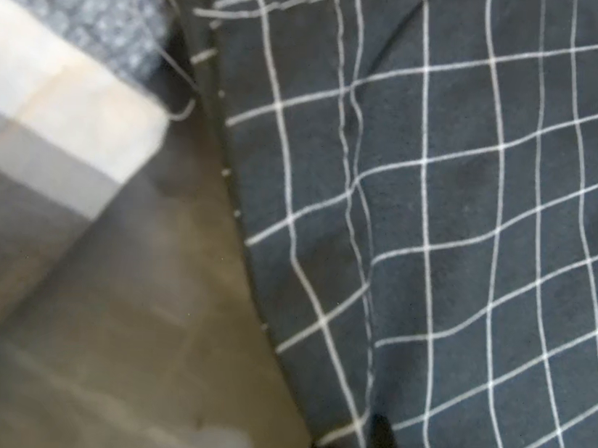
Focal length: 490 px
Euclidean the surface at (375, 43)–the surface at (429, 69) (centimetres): 1.4
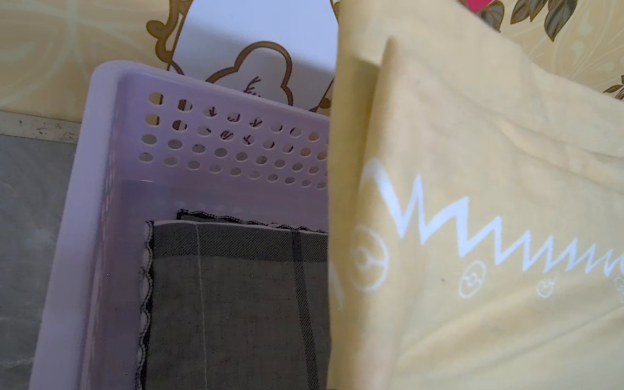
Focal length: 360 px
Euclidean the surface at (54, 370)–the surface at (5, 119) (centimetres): 20.7
